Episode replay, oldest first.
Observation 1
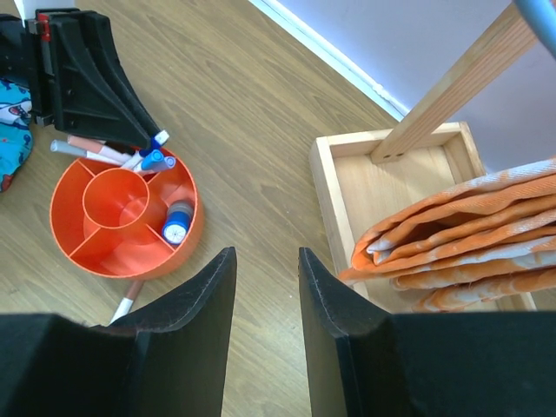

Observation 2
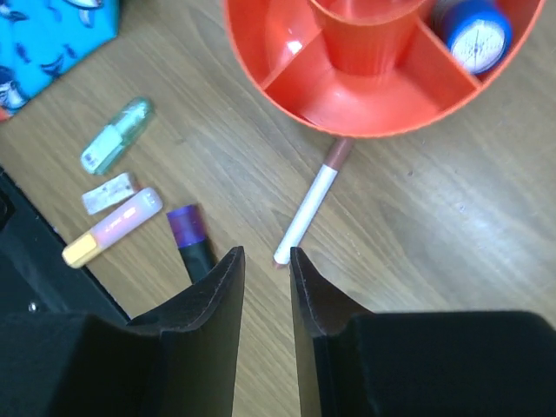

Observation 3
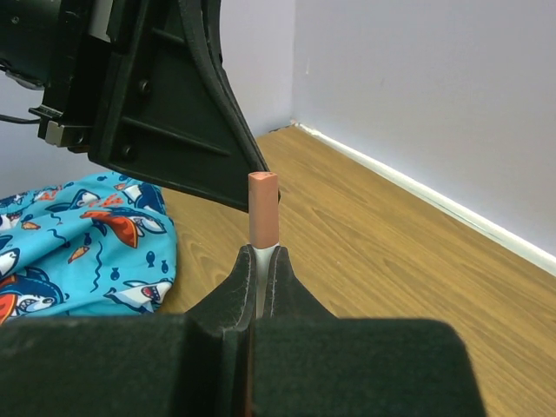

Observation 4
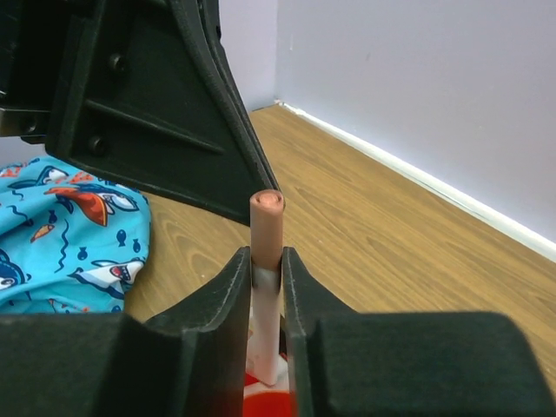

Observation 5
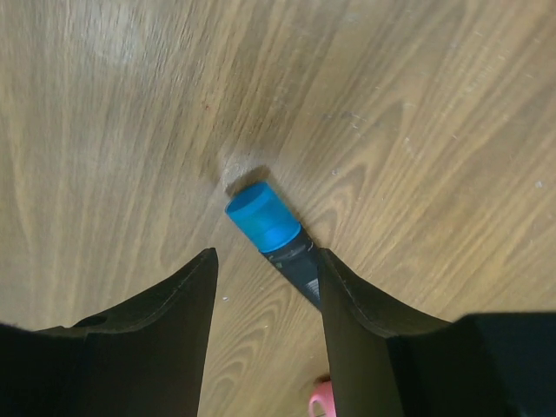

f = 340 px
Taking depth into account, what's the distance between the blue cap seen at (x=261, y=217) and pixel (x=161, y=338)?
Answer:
Approx. 95 mm.
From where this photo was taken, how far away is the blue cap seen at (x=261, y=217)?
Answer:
Approx. 169 mm.
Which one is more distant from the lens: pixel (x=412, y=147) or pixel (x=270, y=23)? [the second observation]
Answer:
Pixel (x=412, y=147).
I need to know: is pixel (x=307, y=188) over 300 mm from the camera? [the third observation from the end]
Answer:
Yep.
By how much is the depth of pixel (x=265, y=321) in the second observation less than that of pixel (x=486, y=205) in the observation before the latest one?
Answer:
153 mm.
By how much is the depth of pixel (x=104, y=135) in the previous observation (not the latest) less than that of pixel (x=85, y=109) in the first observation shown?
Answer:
187 mm.
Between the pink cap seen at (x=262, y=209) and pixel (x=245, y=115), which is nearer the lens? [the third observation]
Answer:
The pink cap seen at (x=262, y=209).
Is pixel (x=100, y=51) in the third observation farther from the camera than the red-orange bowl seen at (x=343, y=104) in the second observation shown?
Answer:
Nope.
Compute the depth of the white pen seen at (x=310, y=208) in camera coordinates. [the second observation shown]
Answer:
Approx. 271 mm.
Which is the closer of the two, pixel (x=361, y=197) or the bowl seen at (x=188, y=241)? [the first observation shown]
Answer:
The bowl seen at (x=188, y=241).
